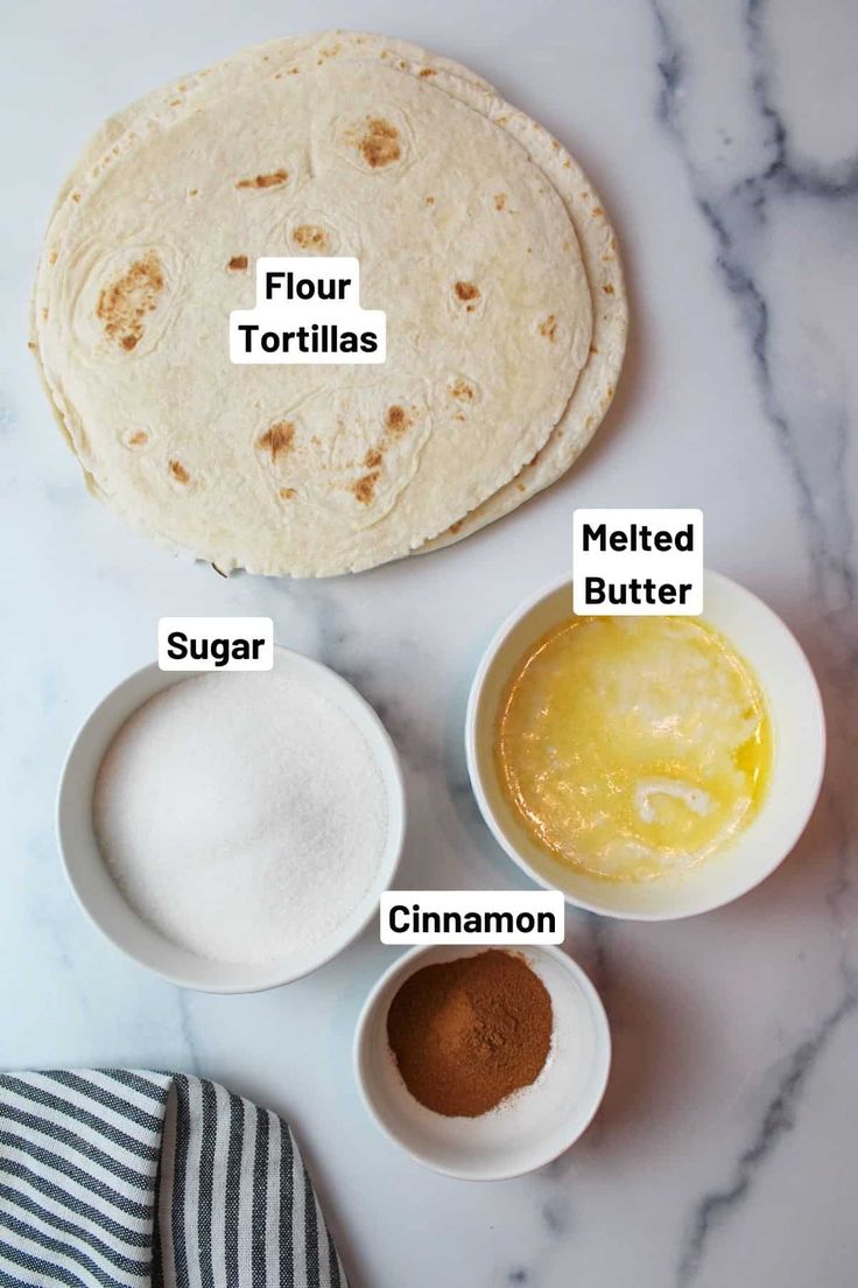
[request] Estimate the real-world distance between the small bowl of cinnamon @ (483, 1056) and the bowl of melted butter @ (646, 750). A rough figure will do.
[reply] 122 mm
[request] Along the viewing direction, how far away is the bowl of melted butter @ (646, 750)? A rough figure will do.
[reply] 587 mm
[request] Let me know the depth of the flour tortilla @ (364, 405). A rough figure will do.
[reply] 585 mm
[request] Determine whether the bowl of sugar @ (232, 820) is positioned at a distance of less than 400 mm from the camera. Yes or no?
[reply] no
